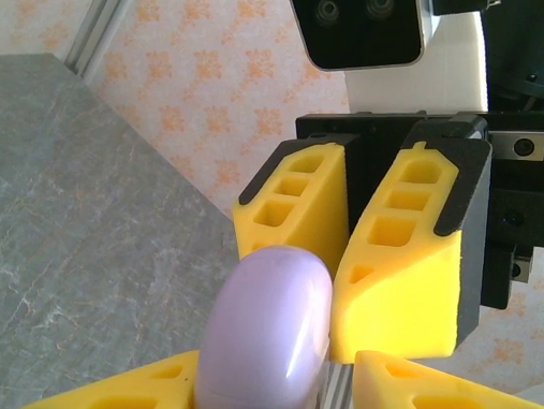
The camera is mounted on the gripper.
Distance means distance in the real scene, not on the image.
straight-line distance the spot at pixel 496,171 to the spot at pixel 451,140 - 0.03 metres
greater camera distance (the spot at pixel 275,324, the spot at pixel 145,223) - the spot at pixel 145,223
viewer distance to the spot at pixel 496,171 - 0.15 metres
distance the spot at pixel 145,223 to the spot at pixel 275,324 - 0.56 metres
